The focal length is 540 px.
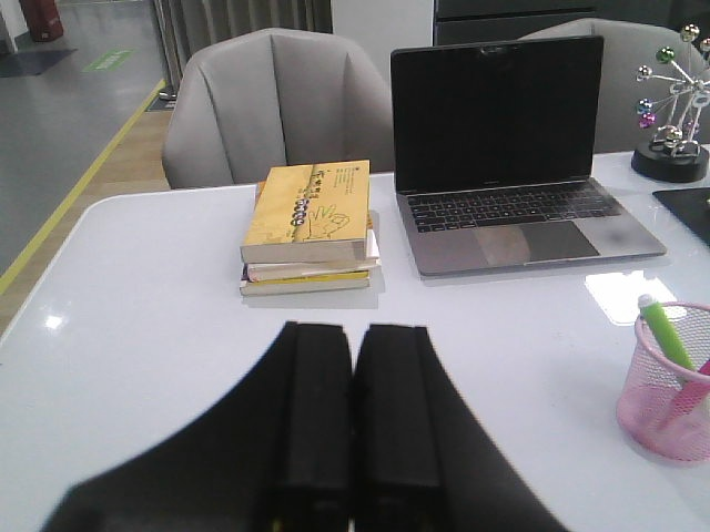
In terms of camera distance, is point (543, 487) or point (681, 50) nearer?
point (543, 487)

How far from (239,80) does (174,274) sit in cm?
53.4

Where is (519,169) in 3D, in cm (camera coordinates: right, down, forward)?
(24.6, -10.9, 81.9)

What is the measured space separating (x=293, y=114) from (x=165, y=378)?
0.709 m

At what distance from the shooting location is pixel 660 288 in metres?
0.617

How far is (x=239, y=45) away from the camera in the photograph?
3.553 feet

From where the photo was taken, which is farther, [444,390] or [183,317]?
[183,317]

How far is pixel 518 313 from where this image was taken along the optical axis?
0.594 meters

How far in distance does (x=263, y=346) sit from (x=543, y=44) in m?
0.551

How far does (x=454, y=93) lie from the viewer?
76.7cm

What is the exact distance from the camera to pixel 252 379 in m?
0.091

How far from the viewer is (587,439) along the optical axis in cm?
45.8

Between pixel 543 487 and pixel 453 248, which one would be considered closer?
pixel 543 487

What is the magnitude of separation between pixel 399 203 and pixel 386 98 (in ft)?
1.159

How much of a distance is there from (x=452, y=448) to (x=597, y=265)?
0.643 m

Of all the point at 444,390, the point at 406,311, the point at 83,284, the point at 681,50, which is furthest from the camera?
the point at 681,50

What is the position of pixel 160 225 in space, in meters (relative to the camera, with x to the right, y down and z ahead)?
(-0.283, -0.023, 0.790)

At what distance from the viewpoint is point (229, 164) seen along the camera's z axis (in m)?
1.102

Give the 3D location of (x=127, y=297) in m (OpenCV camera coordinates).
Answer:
(-0.273, 0.067, 0.652)

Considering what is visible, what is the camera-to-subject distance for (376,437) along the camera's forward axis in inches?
3.09

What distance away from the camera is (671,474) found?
0.427m

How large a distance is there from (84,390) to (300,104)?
73.7cm

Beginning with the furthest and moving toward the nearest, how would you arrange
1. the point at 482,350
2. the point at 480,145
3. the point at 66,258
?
the point at 480,145, the point at 66,258, the point at 482,350
